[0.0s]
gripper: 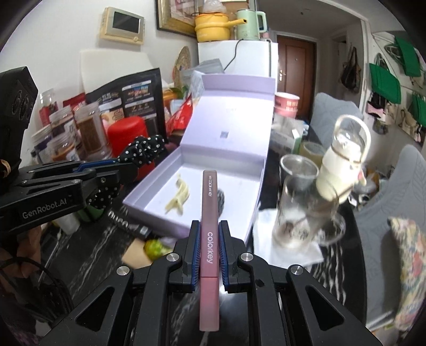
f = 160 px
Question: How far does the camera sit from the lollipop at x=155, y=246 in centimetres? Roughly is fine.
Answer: 19 centimeters.

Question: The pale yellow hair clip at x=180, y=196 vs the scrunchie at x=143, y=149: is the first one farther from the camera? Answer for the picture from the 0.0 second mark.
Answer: Yes.

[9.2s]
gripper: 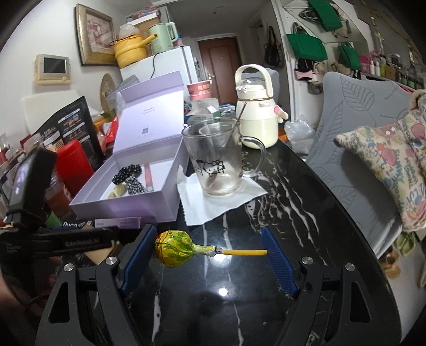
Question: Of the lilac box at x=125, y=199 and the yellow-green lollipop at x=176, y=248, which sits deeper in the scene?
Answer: The lilac box.

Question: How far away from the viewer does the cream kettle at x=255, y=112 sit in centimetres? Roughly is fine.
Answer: 31 centimeters.

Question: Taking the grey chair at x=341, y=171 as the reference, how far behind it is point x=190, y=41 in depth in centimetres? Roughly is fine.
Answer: 227 centimeters.

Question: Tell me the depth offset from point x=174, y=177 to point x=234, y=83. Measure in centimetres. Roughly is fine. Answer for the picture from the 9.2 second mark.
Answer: 307 centimeters.

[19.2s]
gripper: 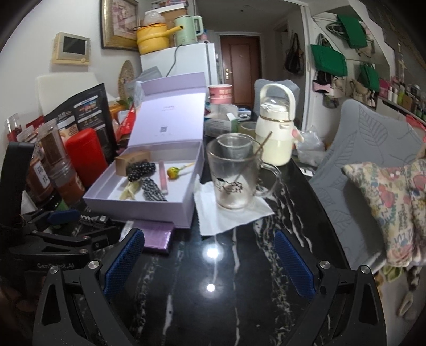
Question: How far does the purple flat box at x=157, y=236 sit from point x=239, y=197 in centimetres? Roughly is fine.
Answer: 14 centimeters.

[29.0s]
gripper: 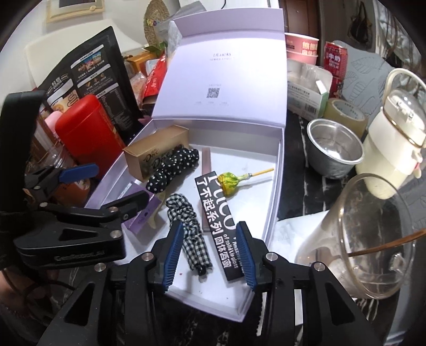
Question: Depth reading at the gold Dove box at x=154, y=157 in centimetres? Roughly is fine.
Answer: 20 centimeters.

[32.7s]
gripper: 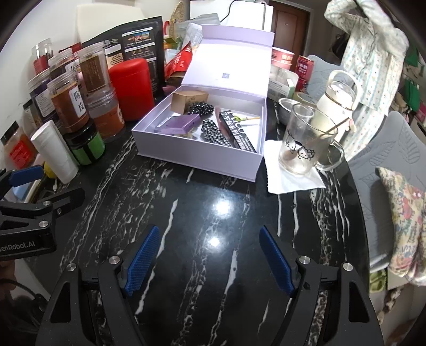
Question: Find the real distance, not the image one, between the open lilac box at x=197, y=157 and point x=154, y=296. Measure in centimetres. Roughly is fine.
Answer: 21 centimeters.

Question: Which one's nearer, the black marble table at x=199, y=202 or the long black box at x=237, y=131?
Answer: The black marble table.

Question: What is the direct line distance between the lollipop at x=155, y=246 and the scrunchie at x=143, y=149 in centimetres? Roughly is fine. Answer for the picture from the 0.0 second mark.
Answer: 12 centimeters.

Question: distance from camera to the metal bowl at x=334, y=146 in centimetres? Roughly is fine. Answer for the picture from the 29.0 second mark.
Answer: 20 centimeters.

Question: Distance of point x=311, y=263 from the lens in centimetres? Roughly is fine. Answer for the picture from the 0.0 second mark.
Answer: 21 centimeters.

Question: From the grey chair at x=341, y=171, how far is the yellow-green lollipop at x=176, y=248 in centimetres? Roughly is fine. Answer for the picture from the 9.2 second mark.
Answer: 44 centimeters.

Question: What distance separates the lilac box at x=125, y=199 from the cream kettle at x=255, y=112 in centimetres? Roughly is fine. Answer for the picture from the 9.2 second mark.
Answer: 29 centimeters.

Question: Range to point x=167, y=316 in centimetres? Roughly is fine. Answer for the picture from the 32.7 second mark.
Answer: 13 centimeters.

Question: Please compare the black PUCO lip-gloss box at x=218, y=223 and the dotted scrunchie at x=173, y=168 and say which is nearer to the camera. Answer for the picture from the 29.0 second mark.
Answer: The black PUCO lip-gloss box.

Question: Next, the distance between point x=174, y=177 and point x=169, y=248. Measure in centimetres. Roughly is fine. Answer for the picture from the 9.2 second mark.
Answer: 18 centimeters.

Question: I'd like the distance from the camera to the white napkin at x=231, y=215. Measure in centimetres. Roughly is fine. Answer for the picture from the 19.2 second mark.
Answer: 28 centimeters.

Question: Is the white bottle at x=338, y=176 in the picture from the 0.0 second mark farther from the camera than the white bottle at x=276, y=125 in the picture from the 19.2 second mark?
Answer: No.

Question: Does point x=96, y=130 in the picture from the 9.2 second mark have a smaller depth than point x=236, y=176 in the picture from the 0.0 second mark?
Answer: No.

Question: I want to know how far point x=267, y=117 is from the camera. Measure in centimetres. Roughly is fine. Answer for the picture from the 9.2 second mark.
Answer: 31 centimeters.

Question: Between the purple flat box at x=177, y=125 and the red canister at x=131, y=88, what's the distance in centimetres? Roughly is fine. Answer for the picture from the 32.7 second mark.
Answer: 16 centimeters.

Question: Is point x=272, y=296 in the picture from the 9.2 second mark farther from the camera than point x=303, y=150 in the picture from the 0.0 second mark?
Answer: No.

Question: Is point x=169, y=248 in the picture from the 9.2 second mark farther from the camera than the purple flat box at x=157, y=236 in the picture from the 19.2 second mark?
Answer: No.

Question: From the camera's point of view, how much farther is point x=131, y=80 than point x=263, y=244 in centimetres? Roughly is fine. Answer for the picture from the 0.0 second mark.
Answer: 11 centimeters.

